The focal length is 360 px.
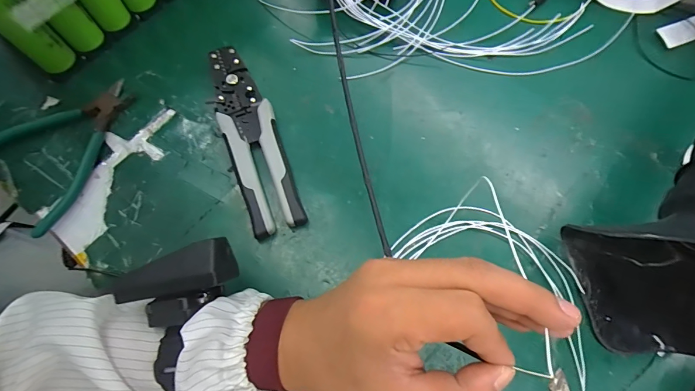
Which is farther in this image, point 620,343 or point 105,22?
point 105,22

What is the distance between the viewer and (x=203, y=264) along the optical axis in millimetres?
219

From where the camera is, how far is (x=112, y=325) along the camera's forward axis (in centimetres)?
23.7

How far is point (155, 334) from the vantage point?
8.75 inches

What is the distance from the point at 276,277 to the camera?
0.985 feet

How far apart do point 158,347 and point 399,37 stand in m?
0.35

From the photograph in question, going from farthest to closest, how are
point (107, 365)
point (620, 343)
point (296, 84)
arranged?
1. point (296, 84)
2. point (620, 343)
3. point (107, 365)

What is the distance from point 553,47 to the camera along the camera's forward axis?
0.38 meters

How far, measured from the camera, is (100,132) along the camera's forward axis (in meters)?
0.33

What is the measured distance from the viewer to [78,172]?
0.32m

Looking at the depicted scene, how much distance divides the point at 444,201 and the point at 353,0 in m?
0.23

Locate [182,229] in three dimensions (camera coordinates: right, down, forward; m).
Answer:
(-0.144, 0.029, 0.313)

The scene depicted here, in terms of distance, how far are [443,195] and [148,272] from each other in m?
0.24

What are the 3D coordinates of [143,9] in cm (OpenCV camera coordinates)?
(-22.2, -20.2, 38.9)

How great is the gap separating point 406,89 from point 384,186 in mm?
107

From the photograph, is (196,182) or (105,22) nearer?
(196,182)

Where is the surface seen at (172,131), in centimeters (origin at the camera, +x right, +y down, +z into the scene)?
(-16.8, -6.2, 34.4)

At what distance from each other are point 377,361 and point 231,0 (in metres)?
0.41

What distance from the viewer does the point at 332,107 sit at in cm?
35.6

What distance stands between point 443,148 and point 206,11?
0.999 feet

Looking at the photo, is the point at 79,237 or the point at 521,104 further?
the point at 521,104

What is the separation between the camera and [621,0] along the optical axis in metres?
0.40

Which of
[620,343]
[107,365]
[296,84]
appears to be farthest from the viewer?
[296,84]
